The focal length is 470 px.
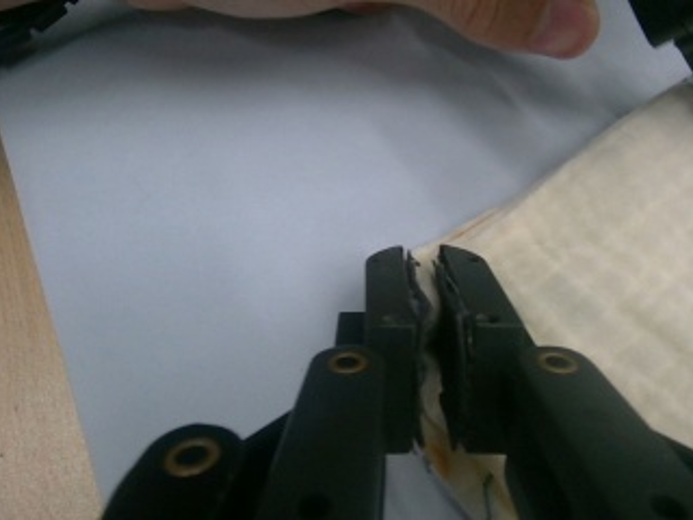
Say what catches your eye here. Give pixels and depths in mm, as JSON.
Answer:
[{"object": "cloth", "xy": [678, 250], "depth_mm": 103}]

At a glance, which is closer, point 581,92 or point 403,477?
point 403,477

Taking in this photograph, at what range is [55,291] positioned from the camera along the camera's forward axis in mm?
125

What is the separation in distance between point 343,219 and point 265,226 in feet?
0.071

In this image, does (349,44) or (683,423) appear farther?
(349,44)

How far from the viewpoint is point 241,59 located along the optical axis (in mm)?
154

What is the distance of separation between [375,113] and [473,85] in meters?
0.034

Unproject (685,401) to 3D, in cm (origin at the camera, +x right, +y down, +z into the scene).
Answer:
(6.7, 2.8, 8.8)

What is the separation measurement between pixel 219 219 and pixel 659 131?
0.403 ft

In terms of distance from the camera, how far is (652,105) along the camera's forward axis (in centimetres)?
13.2

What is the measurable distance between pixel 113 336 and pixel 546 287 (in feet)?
0.340

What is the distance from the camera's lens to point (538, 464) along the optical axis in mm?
61

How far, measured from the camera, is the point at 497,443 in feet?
0.249

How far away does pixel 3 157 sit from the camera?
151 mm

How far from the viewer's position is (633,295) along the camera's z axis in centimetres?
9.6

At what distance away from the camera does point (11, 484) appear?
11.3 cm

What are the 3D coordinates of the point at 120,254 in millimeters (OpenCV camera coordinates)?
(-59, -1, 127)
